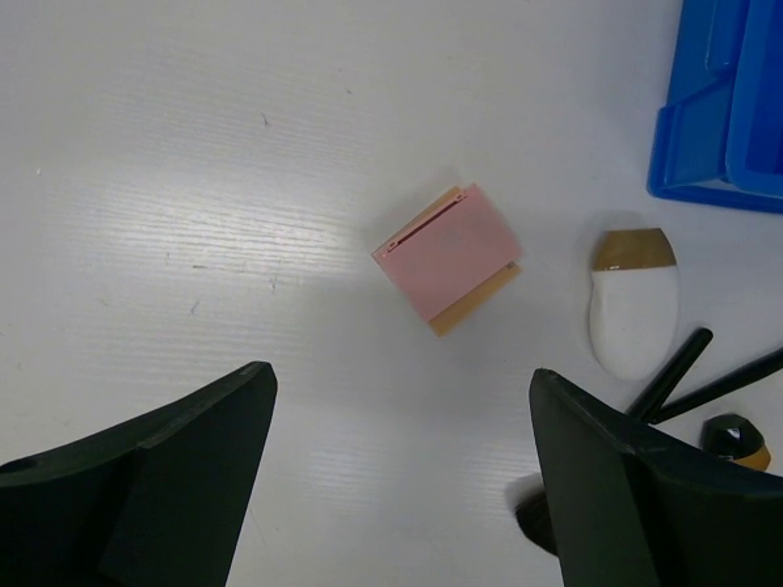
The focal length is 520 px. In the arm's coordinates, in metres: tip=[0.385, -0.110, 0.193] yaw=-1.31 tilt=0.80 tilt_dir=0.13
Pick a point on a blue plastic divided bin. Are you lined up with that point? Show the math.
Blue plastic divided bin: at (748, 130)
Spot straight below the gripper: (374, 320)
Offset right in the image ≈ 0.179 m
Offset up in the image ≈ 0.102 m
Image right, in the arm's axes = (cos(yaw), sin(yaw)) = (cos(-1.31), sin(-1.31)) = (0.258, -0.966)
Image up, in the arm's axes = (-sin(yaw), cos(yaw)) = (0.966, 0.258)
Move = offset right · image right + offset up · image up = 0.179 · (0.258, -0.966) + 0.102 · (0.966, 0.258) = (0.145, -0.147) m
Target = tip + move = (0.385, -0.110) + (0.145, -0.147) = (0.530, -0.257) m
Distance to move = √(0.145² + (-0.147)²) = 0.206 m
Lined up (within 0.02 m)? 0.206 ≥ 0.02, so no
